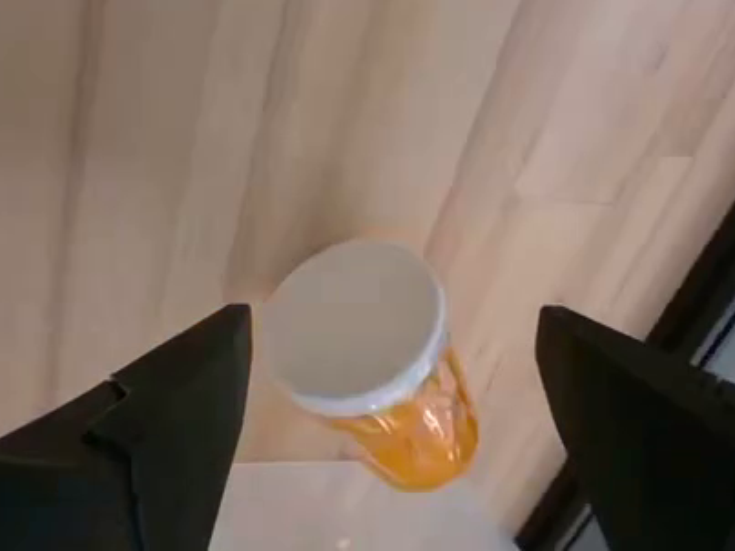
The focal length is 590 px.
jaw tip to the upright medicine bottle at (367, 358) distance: 0.7 inches
